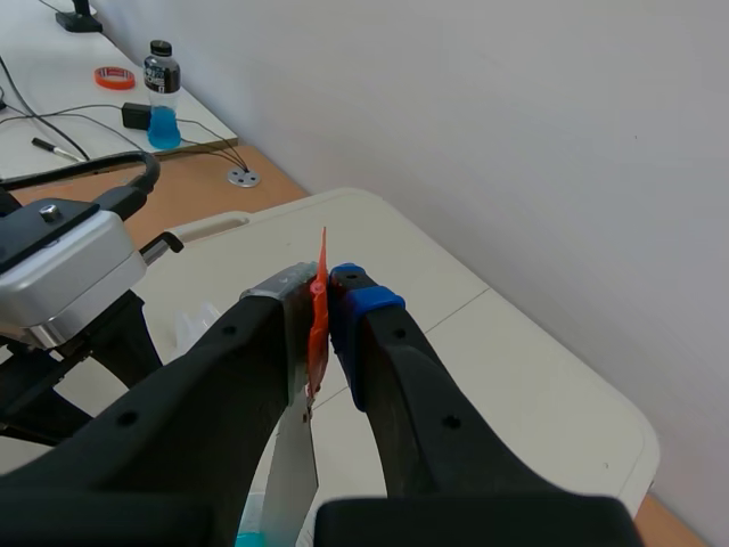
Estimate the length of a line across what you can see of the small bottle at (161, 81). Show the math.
Physical size ~ 22.8 cm
Edge pixels: (161, 40), (163, 148)
Apparent size = sqrt((163 - 161)**2 + (148 - 40)**2) = 108 px
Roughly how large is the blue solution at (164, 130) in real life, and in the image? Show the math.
Physical size ~ 9.0 cm
Edge pixels: (164, 107), (164, 148)
Apparent size = 148 - 107 = 41 px
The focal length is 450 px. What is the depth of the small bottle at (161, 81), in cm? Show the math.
Distance from the camera = focal length * physical size / apparent size = 450 * 22.8 / 108 = 95.0 cm
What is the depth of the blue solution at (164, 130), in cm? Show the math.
Distance from the camera = focal length * physical size / apparent size = 450 * 9.0 / 41 = 98.8 cm
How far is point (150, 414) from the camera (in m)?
0.064
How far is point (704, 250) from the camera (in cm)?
54.9
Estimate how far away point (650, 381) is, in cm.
65.4
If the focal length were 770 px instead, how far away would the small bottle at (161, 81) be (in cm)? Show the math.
Distance from the camera = focal length * physical size / apparent size = 770 * 22.8 / 108 = 162.6 cm
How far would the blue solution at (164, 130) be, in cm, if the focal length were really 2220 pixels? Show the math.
Distance from the camera = focal length * physical size / apparent size = 2220 * 9.0 / 41 = 487.3 cm
